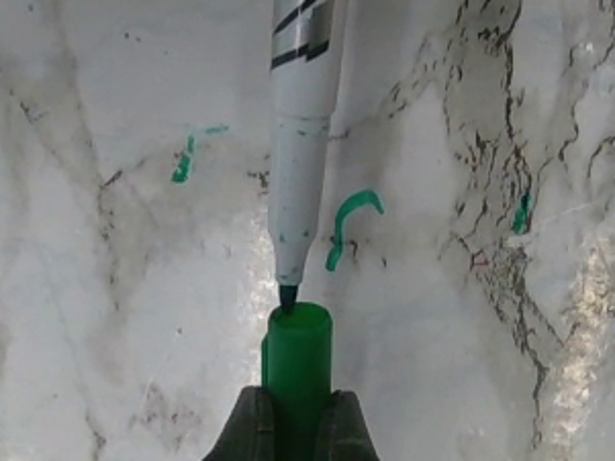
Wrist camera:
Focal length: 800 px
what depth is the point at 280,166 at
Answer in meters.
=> 0.121 metres
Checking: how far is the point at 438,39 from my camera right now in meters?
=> 0.160 metres
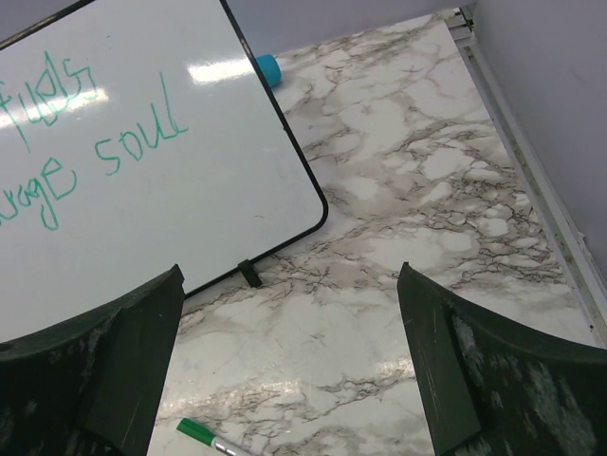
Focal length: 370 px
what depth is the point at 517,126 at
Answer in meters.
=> 0.475 metres
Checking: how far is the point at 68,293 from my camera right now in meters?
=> 0.391 metres
